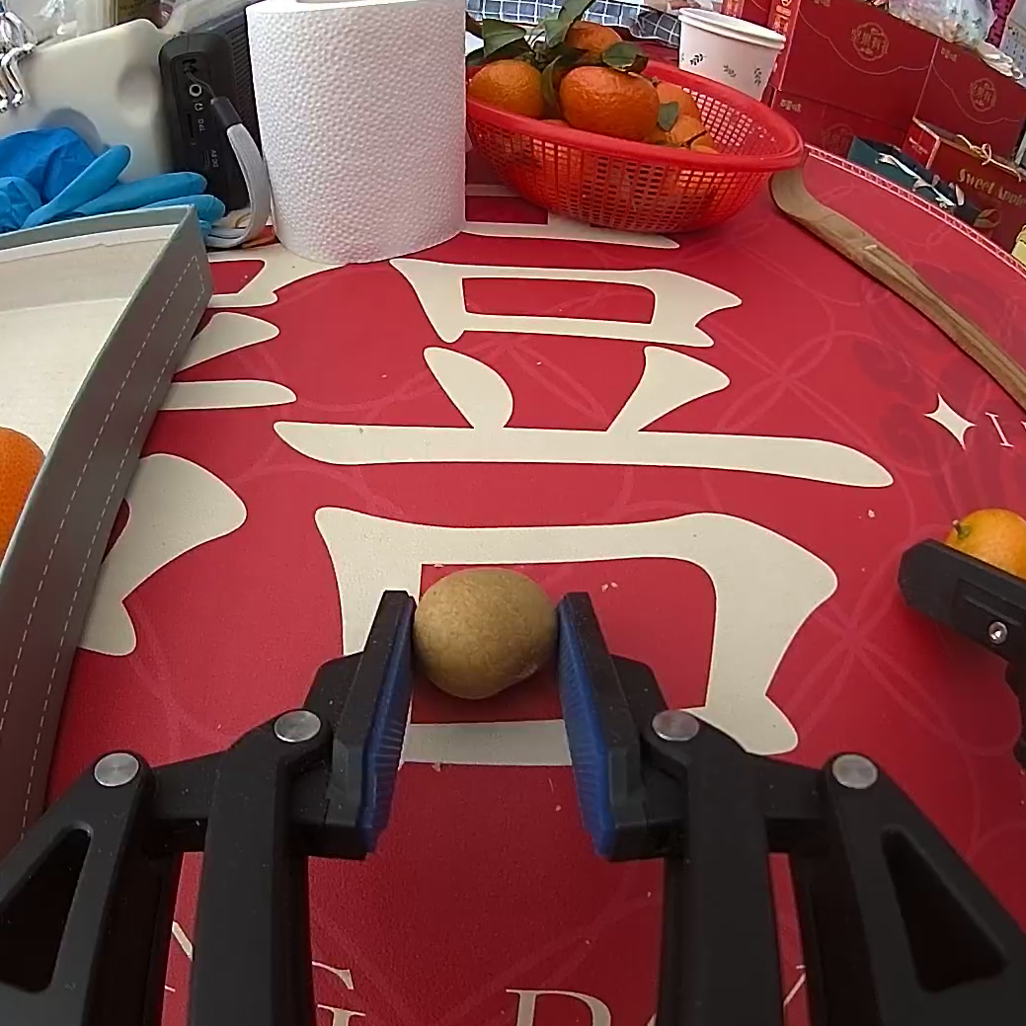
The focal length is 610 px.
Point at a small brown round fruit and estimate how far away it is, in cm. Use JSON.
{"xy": [486, 643], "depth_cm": 10.4}
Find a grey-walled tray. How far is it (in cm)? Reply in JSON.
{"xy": [104, 419], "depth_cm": 12.8}
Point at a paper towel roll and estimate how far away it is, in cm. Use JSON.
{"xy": [360, 118], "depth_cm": 16.8}
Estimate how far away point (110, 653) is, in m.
0.117
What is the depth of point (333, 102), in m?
0.162
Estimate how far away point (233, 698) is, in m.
0.115
